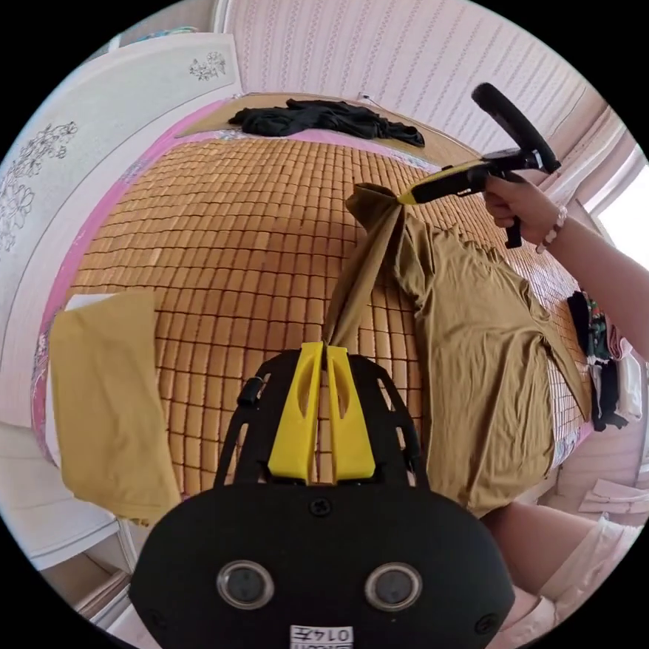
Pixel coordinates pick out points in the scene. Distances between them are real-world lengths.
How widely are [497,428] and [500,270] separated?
1.580ft

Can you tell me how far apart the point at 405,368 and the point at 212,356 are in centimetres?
31.9

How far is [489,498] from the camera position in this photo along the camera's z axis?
26.5cm

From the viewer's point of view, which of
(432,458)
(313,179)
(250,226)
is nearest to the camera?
(432,458)

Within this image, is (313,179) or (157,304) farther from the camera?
(313,179)

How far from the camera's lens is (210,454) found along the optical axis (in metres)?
0.243

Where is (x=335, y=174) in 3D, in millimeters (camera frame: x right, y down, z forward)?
(29, -444, 530)

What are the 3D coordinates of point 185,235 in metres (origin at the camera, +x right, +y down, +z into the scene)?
(-0.302, -0.200, 0.377)

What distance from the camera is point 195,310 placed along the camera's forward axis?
0.322m

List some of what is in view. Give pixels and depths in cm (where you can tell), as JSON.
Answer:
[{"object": "folded mustard cloth", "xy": [103, 403]}, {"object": "bamboo mat", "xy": [230, 241], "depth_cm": 38.6}, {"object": "black garment", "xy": [326, 118]}, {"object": "brown long sleeve shirt", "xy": [481, 351], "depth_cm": 38.1}]

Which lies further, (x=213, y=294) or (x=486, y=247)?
(x=486, y=247)

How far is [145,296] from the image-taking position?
10.45 inches

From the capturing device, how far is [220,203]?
0.431 metres

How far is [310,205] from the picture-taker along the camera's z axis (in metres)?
0.457

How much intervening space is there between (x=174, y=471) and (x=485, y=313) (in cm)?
71.7

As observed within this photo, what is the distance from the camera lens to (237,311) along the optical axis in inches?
13.05

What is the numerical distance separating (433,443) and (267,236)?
0.502 meters

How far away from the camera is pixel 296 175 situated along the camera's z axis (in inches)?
19.85
